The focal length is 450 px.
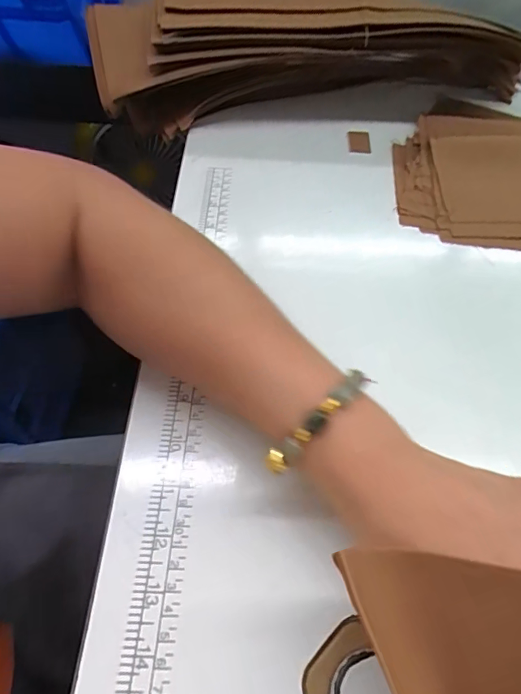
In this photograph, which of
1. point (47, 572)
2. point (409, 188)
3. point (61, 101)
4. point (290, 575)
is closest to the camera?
point (290, 575)

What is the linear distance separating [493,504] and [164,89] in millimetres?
408

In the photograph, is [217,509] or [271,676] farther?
[217,509]

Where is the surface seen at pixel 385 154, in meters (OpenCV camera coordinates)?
(0.116, -0.180, 0.411)

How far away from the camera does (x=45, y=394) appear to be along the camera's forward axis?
883 mm

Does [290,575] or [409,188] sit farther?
[409,188]

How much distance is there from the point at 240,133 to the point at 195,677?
42.2 centimetres

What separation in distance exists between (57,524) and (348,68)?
0.476 meters

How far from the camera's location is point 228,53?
385 mm

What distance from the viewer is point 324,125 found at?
426 millimetres

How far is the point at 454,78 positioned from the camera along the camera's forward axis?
0.462 m

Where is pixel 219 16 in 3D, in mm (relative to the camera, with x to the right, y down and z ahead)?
(-35, -286, 378)

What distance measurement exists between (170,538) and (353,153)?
353 millimetres

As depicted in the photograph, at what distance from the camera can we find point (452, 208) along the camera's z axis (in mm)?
370

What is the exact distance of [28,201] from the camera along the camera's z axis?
0.232 meters

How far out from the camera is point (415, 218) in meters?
0.368

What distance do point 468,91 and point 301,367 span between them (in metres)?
0.448

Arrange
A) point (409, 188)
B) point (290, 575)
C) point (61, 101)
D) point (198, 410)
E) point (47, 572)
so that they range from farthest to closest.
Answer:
point (61, 101), point (409, 188), point (47, 572), point (198, 410), point (290, 575)

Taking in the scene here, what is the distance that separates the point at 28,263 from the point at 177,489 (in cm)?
14.8

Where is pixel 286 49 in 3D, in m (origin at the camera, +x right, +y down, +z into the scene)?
(0.023, -0.266, 0.392)

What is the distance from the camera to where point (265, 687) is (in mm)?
206

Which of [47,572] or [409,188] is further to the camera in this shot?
[409,188]

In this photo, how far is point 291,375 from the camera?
0.719ft
